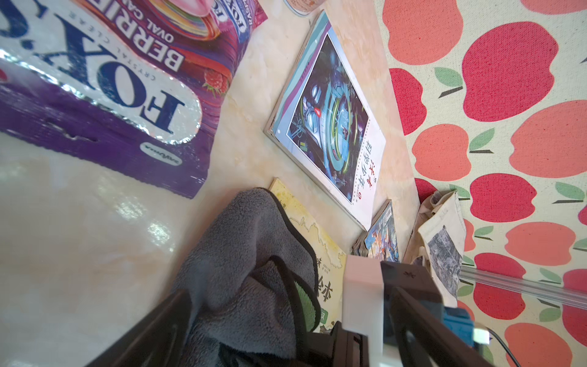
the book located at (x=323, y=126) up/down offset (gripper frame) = 2.5 centimeters up
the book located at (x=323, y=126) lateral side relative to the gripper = right
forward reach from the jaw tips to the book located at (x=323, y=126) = 20.6 centimeters
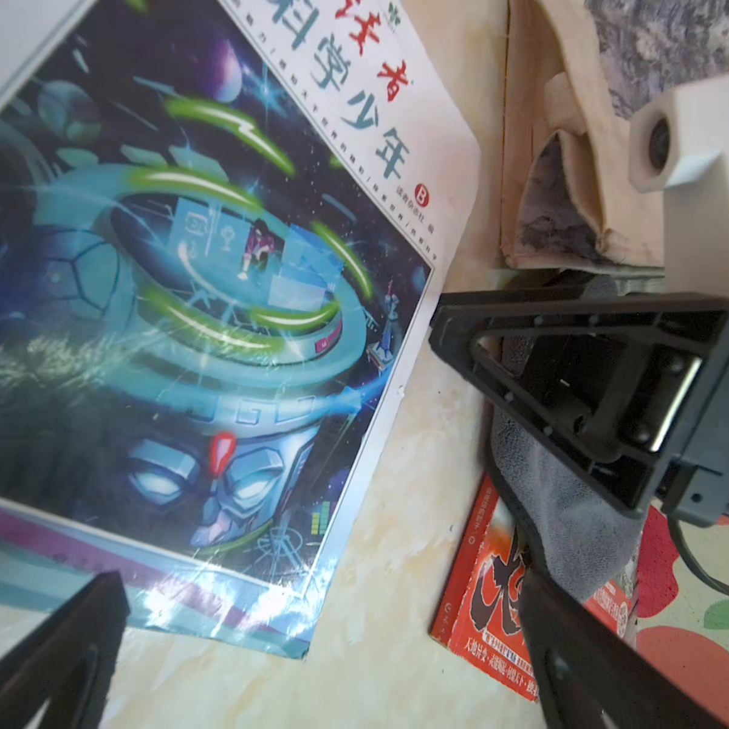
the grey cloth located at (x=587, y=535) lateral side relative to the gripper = right
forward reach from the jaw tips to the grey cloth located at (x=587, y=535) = 16.6 centimeters
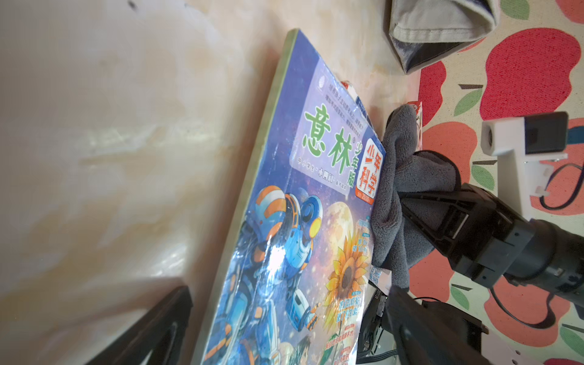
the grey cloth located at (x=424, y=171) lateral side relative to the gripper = right
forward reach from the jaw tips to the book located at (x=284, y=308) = 0.9 centimeters
